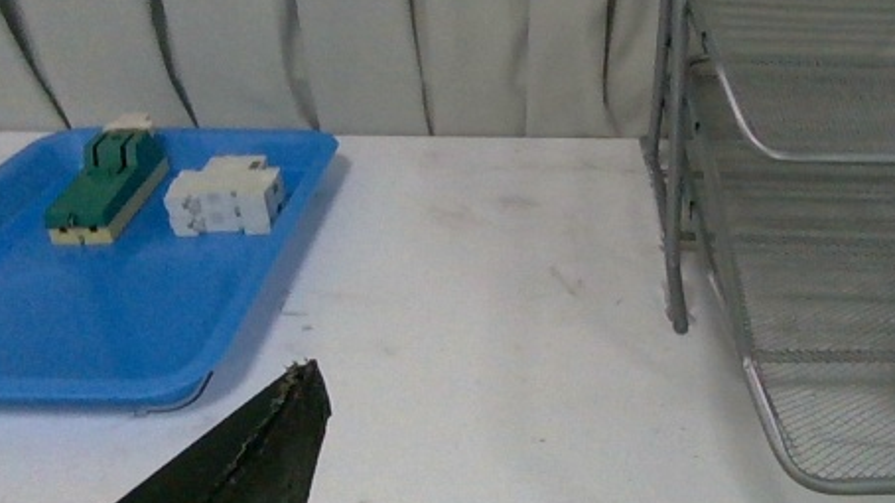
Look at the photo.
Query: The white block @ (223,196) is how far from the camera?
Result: 56.9cm
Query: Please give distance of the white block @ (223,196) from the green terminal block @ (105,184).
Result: 10.6cm
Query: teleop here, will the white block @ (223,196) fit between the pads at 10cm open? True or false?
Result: true
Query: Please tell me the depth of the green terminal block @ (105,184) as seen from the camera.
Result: 59.5cm
